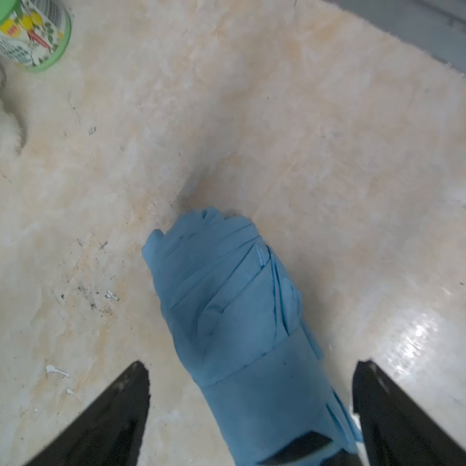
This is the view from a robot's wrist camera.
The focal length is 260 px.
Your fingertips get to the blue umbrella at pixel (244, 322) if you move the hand 0 centimetres right, 0 centimetres up and 2 centimetres forward.
